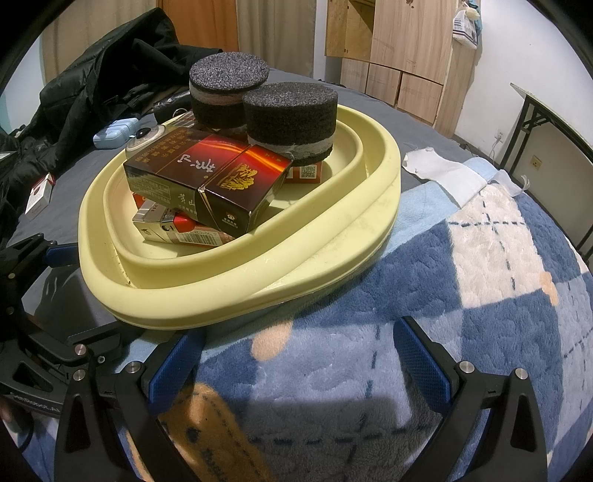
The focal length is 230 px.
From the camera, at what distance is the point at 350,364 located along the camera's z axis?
10.6 centimetres

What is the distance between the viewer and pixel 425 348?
85 mm

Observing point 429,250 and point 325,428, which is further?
point 429,250

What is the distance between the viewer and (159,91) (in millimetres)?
333

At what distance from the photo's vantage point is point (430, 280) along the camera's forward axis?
13.2 cm

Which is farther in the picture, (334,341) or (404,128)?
(404,128)

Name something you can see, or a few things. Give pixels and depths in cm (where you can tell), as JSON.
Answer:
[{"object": "blue-and-white plaid blanket", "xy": [463, 278], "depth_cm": 13.0}, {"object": "small box", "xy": [37, 195]}, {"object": "white cloth", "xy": [445, 174], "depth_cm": 19.2}, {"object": "black jacket", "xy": [93, 93]}, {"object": "pale yellow basin", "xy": [334, 237]}, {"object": "dark brown box", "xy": [208, 178]}]

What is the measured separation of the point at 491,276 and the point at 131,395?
217 millimetres

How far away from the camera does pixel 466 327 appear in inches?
4.35

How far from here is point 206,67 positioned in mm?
150

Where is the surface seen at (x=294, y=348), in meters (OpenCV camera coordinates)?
(0.000, 0.047, 0.113)

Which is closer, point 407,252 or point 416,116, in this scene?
point 407,252

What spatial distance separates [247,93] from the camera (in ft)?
0.495

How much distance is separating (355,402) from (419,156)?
0.245 metres

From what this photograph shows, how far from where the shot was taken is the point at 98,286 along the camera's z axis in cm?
9.4

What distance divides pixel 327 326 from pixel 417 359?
0.167ft

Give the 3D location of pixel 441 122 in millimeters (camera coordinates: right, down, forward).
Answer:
(1026, -931, 1202)

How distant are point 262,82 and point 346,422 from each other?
0.829ft
